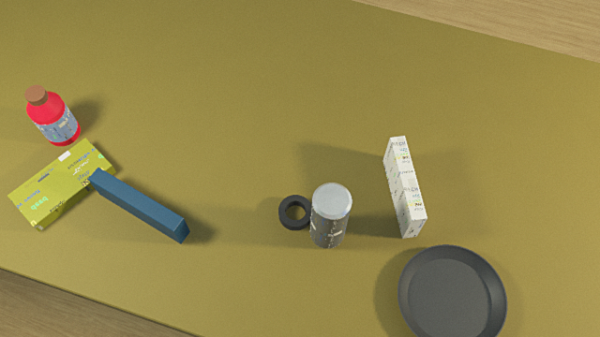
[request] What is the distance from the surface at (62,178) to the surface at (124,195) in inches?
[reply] 4.9
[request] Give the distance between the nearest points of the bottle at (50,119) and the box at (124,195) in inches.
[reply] 4.0
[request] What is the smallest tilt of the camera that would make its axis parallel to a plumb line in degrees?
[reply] 26
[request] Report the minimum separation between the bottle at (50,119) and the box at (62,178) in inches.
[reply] 0.9
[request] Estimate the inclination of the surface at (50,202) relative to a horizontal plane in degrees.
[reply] 0
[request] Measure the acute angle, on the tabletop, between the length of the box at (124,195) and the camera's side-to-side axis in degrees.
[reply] 31
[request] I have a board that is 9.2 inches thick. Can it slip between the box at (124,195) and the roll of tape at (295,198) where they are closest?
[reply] No.
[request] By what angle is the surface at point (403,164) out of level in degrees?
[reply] 1
